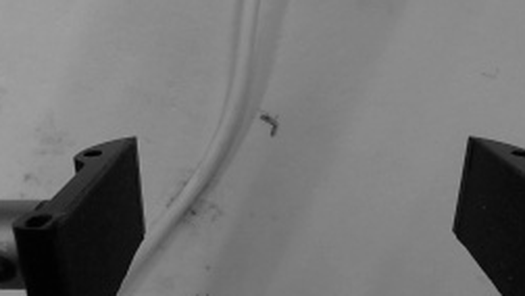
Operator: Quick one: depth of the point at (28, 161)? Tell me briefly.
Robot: Roughly 217 mm.
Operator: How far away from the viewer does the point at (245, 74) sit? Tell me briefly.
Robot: Looks like 204 mm.
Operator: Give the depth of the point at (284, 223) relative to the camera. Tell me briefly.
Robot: About 216 mm.
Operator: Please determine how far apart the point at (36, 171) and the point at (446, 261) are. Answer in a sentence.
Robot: They're about 202 mm apart.
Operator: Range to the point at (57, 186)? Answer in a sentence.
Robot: The camera is 218 mm from the point at (57, 186).
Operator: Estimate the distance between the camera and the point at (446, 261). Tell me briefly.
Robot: Approximately 215 mm.
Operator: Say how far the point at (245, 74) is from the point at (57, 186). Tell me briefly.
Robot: Best guess: 106 mm.
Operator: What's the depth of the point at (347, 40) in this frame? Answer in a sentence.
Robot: That's 207 mm.
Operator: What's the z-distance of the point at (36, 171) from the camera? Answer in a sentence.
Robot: It's 217 mm away.
